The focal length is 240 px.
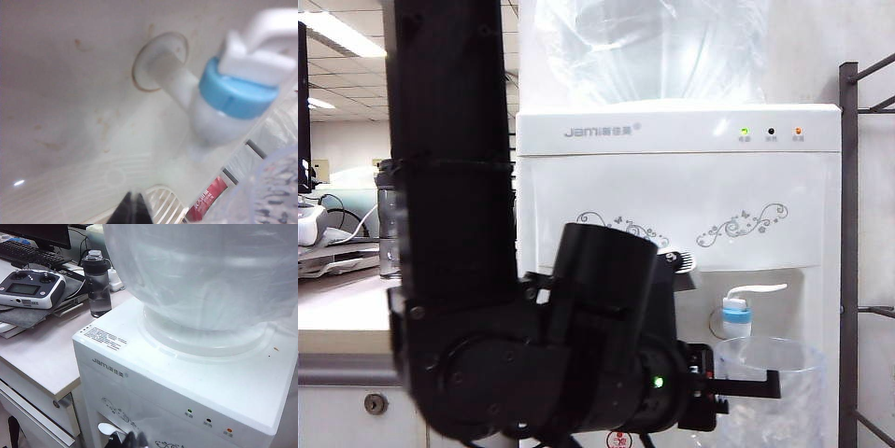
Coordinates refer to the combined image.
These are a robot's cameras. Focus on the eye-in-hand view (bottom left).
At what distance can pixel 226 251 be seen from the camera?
0.21m

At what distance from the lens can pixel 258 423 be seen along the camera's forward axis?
0.24 metres

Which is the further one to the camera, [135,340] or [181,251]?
[135,340]

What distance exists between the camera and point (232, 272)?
225 mm

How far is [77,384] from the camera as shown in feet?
1.90

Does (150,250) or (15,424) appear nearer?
(150,250)

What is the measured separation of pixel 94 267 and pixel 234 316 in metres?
0.54

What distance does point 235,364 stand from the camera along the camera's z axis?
312 mm

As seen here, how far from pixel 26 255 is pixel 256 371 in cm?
104.5

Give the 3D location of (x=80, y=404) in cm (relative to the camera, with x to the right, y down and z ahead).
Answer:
(-16.9, 17.0, 60.4)

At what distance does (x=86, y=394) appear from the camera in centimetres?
42.8

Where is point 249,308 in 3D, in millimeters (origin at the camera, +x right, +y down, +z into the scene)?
(108, -29, 257)

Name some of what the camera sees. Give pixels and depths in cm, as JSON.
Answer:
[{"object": "small screen", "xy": [28, 288], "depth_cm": 70.9}, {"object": "black keyboard", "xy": [22, 251], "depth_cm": 106.4}, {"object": "dark monitor", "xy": [30, 225], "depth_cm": 97.0}, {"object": "black lid", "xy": [95, 266], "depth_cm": 70.4}]

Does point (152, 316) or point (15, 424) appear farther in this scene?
point (15, 424)

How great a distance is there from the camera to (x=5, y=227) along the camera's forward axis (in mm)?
1079

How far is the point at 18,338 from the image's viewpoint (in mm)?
704

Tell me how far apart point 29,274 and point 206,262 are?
68.7 cm

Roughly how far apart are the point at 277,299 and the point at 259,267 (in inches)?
2.21
